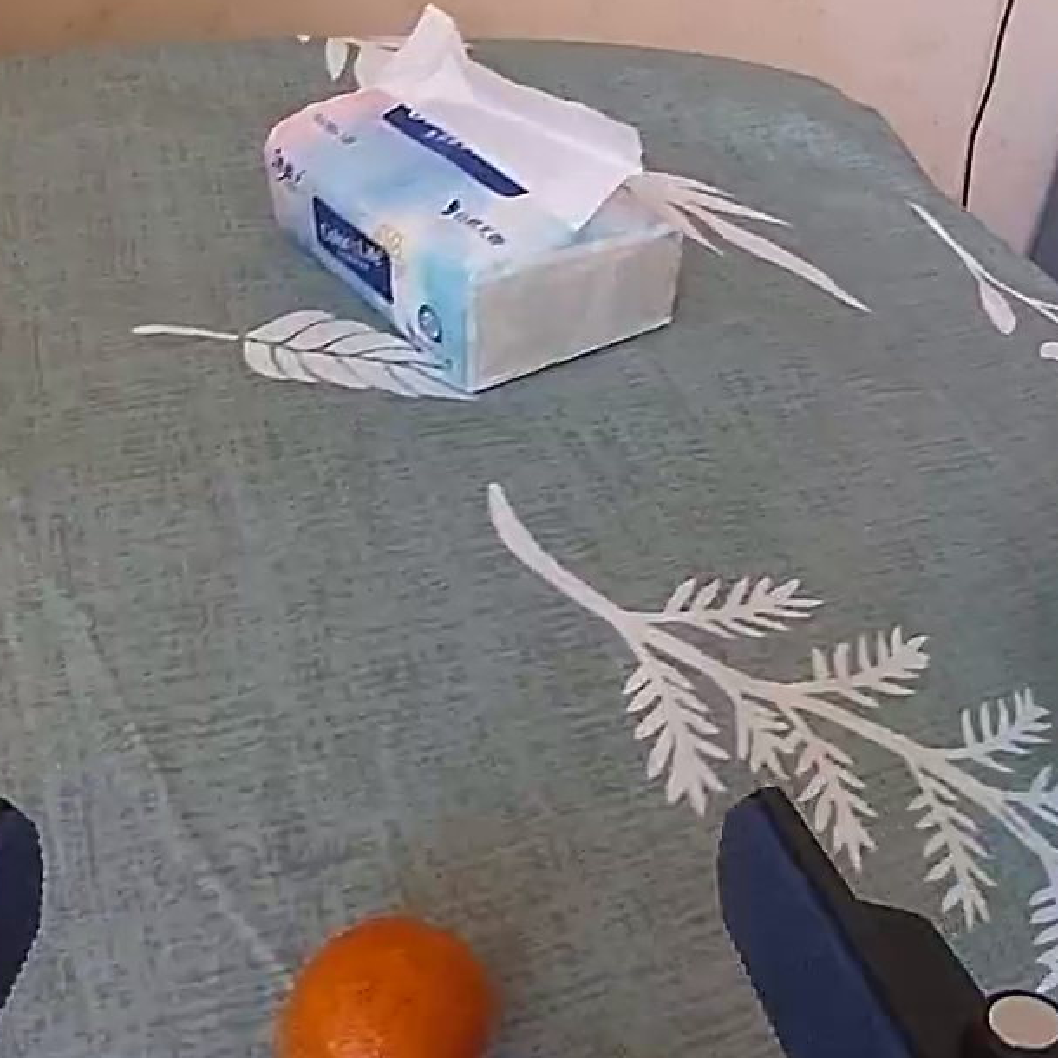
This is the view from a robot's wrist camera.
**Question:** How big is the tissue box along its longest side in meters? A rough figure will do. Just the number.
**Answer:** 0.14

**Question:** quick check: the orange at (385, 1018) or the tissue box closer to cam?
**Answer:** orange

**Question:** The orange at (385, 1018) and the tissue box at (385, 196): distance in meters? A rough figure will do. Just the number.
**Answer:** 0.25

